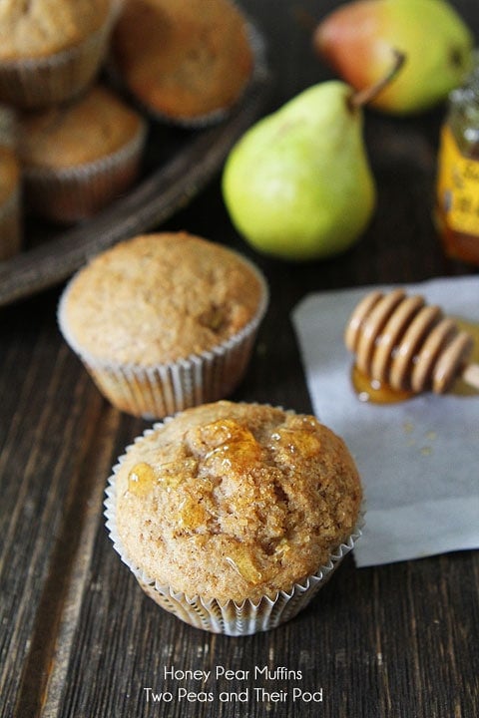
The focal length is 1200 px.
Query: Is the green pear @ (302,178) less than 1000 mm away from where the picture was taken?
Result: yes
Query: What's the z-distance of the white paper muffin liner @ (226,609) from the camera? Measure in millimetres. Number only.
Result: 343
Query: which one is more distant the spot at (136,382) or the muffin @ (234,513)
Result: spot at (136,382)
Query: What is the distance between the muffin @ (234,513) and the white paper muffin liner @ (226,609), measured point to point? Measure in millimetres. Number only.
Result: 28
